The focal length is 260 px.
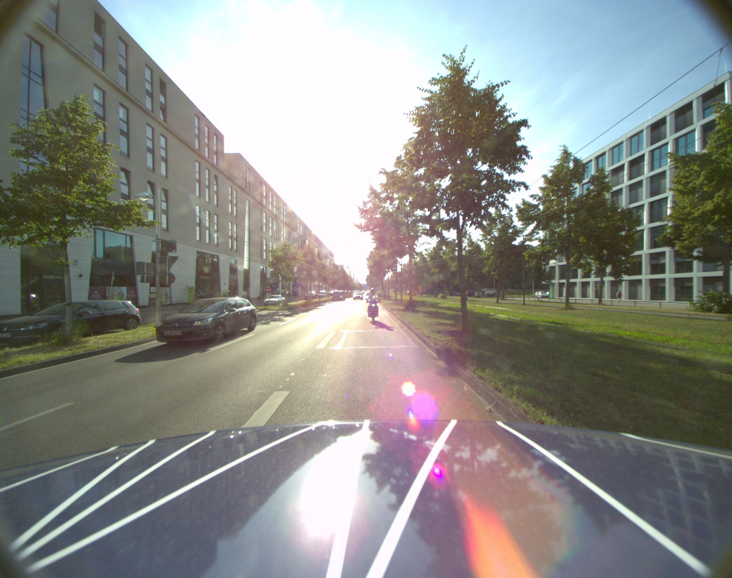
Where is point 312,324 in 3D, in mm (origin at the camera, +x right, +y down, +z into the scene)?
(-2889, 1715, 13429)

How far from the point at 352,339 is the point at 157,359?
555 cm

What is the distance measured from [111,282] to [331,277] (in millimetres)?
39281

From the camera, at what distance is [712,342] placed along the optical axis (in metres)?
7.55

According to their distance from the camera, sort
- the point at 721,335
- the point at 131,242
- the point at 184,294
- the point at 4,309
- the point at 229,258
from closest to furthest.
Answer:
the point at 721,335
the point at 4,309
the point at 131,242
the point at 184,294
the point at 229,258

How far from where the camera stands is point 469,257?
3515 cm

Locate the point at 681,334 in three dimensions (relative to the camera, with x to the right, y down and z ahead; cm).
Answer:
(1054, 143, 864)

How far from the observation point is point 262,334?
35.9ft

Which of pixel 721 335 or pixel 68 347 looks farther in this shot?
pixel 721 335

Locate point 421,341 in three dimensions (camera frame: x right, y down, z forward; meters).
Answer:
(1.61, 1.47, 7.64)

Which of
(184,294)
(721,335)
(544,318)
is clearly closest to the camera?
(721,335)

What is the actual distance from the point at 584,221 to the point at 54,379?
23.4m

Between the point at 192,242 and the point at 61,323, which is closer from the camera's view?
the point at 61,323

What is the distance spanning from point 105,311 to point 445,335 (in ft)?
44.3

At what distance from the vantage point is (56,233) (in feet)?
26.1

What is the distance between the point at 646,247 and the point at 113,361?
173 feet

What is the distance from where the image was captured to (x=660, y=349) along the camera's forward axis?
6.58 metres

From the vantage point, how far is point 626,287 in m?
37.3

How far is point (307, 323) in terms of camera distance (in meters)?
13.8

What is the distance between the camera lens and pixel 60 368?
20.4 ft

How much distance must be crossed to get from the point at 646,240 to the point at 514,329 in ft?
134

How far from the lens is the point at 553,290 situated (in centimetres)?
5229

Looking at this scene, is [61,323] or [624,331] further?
[624,331]
